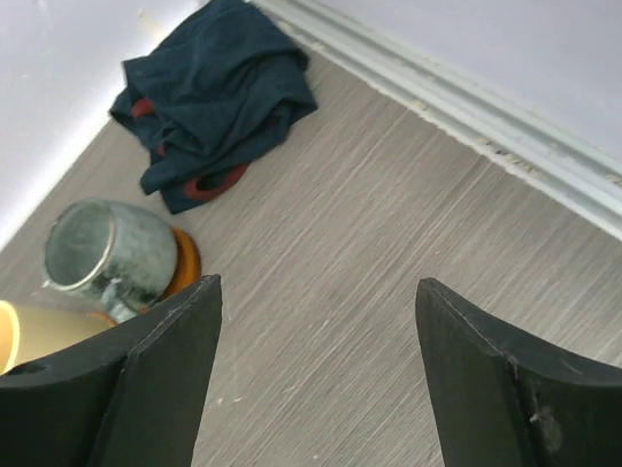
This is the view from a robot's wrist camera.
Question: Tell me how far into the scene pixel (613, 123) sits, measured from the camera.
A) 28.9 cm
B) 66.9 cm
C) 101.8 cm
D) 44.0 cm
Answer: A

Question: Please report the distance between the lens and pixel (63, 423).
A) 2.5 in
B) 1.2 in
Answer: A

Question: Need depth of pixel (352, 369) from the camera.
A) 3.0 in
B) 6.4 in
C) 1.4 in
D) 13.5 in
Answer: D

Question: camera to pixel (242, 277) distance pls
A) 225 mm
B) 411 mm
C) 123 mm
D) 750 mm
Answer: B

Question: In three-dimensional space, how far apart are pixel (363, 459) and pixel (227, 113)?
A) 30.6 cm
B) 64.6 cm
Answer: A

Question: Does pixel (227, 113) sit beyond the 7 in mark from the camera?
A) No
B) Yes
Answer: B

